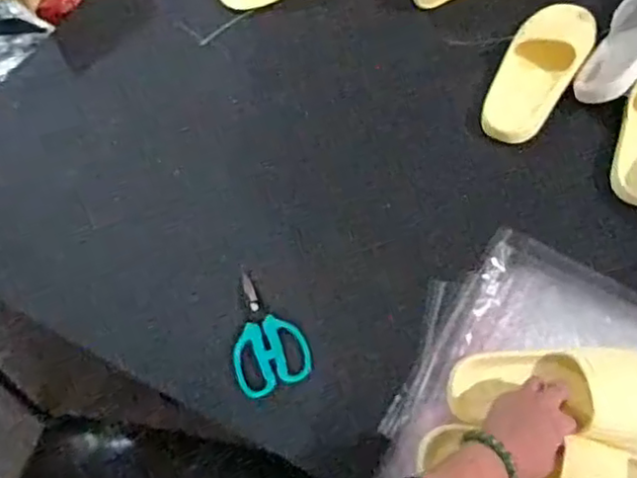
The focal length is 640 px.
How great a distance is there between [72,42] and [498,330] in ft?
2.530

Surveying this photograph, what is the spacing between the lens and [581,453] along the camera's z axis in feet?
2.000

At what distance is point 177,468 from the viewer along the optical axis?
111.9cm

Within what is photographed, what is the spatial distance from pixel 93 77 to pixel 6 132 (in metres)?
0.161

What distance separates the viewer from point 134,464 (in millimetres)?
1128

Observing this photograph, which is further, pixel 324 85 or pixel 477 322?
pixel 324 85

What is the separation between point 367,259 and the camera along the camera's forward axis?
794 mm

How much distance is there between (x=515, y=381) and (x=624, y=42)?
49.1 cm

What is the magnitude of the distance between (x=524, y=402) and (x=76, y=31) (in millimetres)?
863

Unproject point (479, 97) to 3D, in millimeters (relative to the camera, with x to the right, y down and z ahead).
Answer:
(224, -197, 852)

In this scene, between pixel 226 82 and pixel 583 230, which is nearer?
pixel 583 230

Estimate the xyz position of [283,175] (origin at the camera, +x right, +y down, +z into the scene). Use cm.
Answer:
(-4.0, -8.5, 86.2)

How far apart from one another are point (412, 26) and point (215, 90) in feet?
0.992

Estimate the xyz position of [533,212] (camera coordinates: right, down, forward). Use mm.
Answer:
(278, -34, 784)

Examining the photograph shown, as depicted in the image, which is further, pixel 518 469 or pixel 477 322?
pixel 477 322

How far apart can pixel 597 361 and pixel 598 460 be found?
100mm

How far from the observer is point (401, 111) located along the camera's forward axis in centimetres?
87.1

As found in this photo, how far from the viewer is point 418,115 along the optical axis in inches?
33.94

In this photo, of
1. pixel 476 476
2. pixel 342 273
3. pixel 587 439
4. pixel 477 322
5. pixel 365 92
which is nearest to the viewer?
pixel 476 476

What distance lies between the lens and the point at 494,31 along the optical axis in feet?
2.951

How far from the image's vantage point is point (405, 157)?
838 mm

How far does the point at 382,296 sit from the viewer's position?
2.562 ft

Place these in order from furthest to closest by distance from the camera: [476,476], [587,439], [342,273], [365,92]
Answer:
[365,92]
[342,273]
[587,439]
[476,476]
